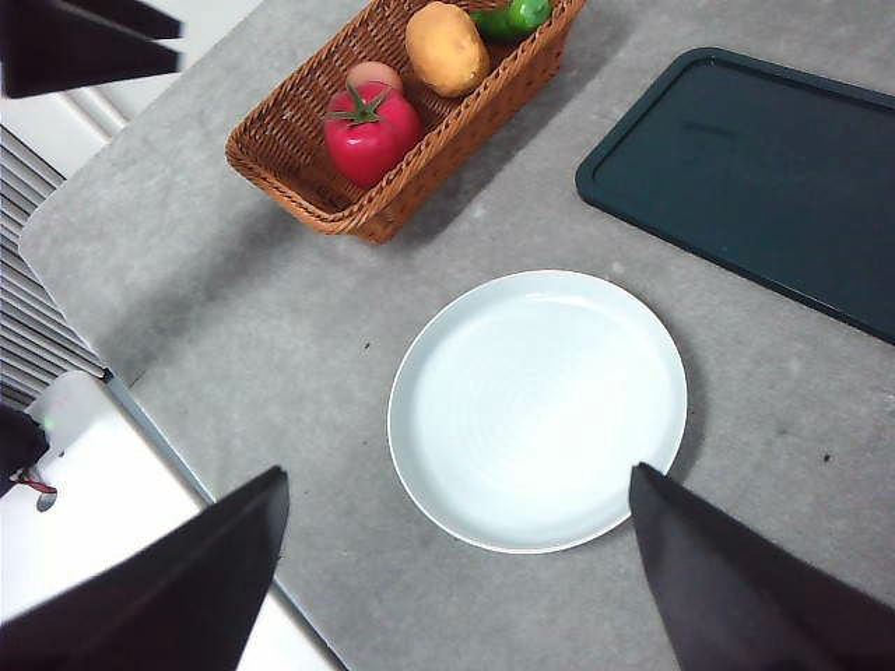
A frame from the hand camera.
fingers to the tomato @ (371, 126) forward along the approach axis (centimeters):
39
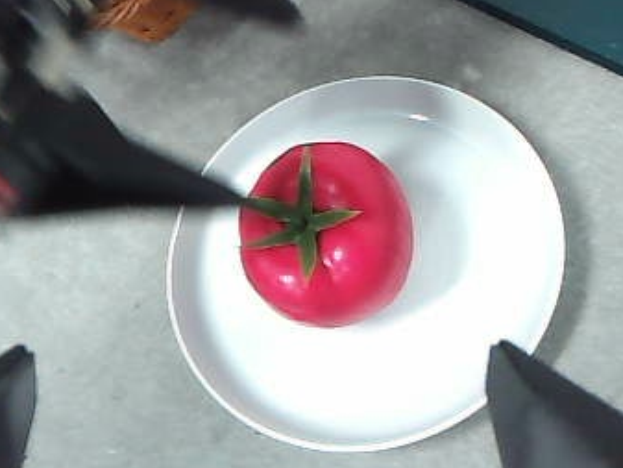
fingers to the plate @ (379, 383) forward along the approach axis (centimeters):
20
